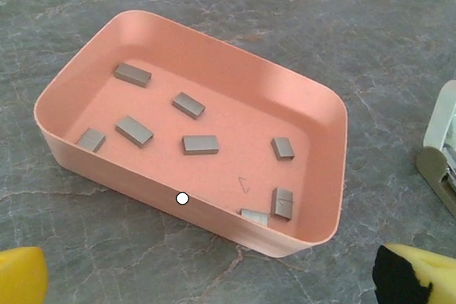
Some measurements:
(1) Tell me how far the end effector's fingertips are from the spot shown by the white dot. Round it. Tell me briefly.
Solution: Around 4 in, I'd say.
